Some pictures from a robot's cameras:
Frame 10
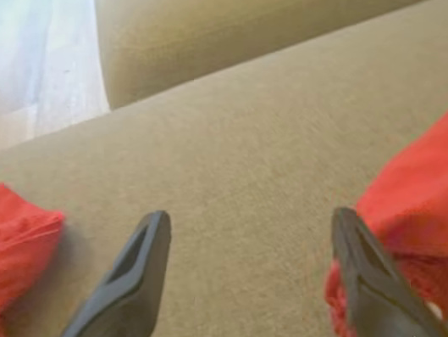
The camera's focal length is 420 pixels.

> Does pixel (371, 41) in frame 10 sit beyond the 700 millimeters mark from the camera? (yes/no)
no
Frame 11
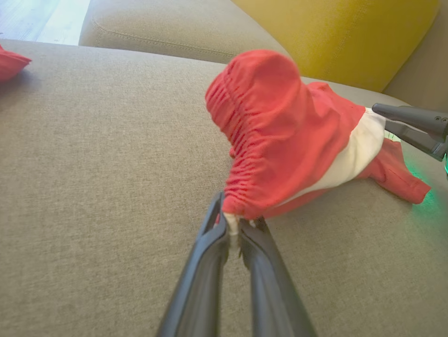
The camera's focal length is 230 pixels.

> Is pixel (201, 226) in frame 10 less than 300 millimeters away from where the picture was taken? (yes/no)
yes
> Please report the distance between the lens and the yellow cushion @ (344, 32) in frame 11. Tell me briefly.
I'd estimate 593 millimeters.
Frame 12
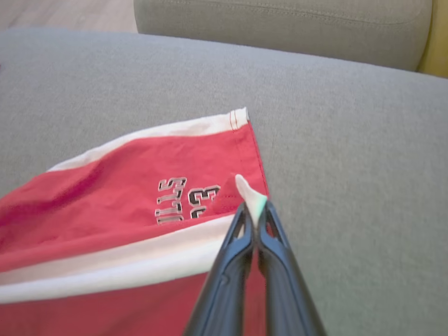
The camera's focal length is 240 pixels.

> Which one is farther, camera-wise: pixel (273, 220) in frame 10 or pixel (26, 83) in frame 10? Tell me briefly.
Probably pixel (26, 83) in frame 10.
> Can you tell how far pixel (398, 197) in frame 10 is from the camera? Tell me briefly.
Pixel (398, 197) in frame 10 sits about 129 millimeters away.
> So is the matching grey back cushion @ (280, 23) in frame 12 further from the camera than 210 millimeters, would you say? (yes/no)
yes
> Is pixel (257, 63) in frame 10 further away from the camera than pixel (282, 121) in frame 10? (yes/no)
yes
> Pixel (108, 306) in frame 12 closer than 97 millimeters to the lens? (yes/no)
no
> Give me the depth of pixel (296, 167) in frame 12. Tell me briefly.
Around 219 millimeters.
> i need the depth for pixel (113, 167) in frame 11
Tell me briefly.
That's 170 millimeters.
